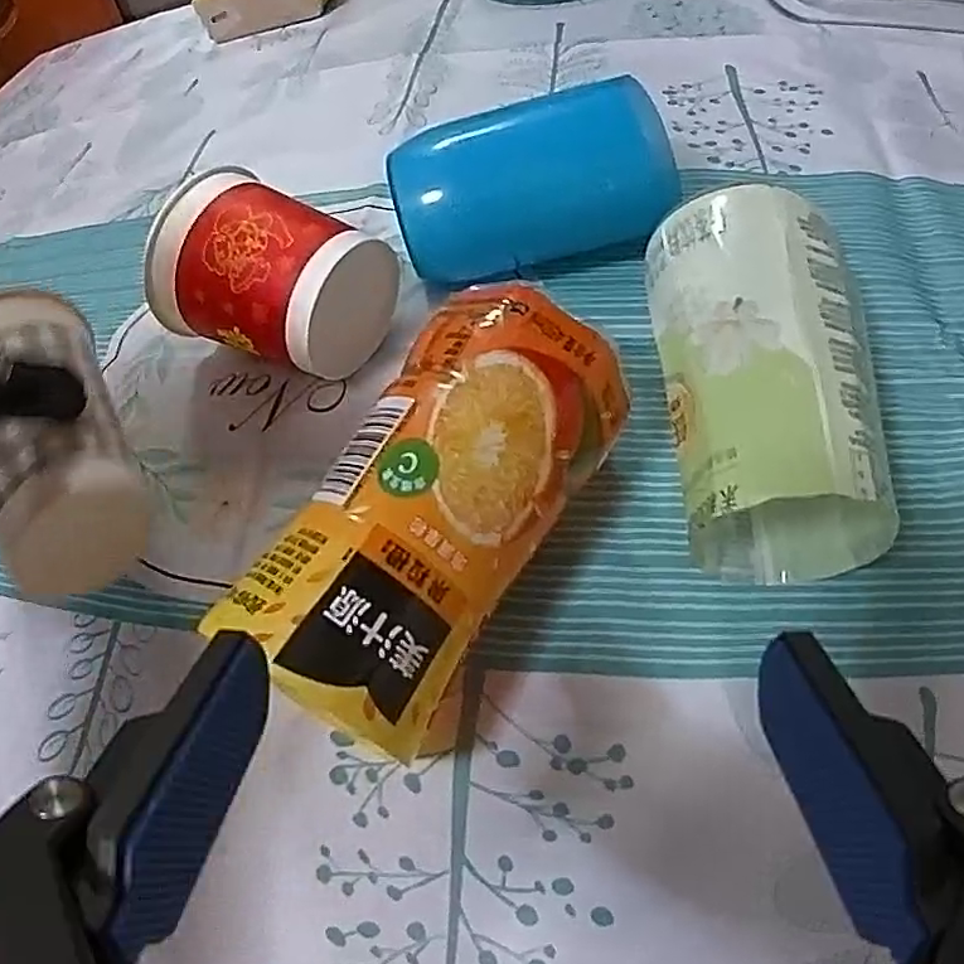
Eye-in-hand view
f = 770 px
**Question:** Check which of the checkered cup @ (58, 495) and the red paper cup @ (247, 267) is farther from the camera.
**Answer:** the red paper cup

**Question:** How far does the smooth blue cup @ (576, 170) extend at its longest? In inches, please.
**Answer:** 4.0 inches

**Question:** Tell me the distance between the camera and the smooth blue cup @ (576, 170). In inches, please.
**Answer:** 10.4 inches

